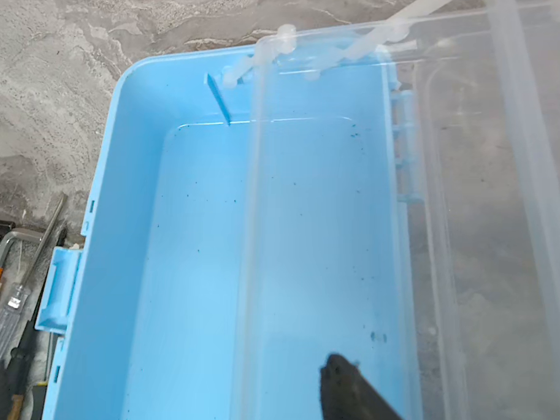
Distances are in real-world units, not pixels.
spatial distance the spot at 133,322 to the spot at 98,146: 13.7cm
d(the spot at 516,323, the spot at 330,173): 10.8cm
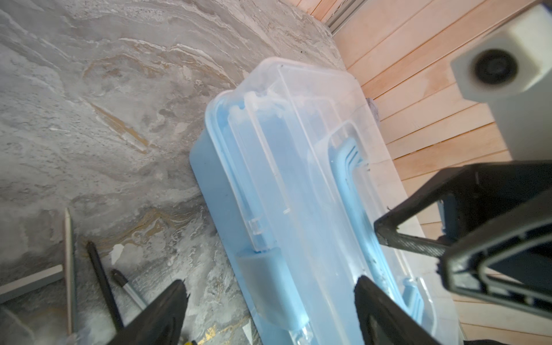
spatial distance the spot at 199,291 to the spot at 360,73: 70.3cm
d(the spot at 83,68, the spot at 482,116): 73.7cm
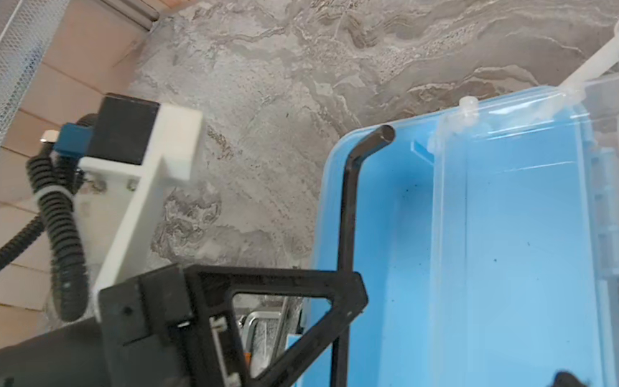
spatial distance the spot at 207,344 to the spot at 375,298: 15.0cm
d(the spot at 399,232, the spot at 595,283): 16.1cm
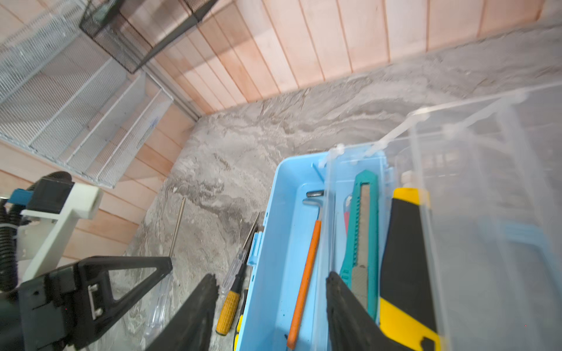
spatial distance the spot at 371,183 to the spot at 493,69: 28.0cm
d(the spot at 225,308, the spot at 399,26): 57.3cm
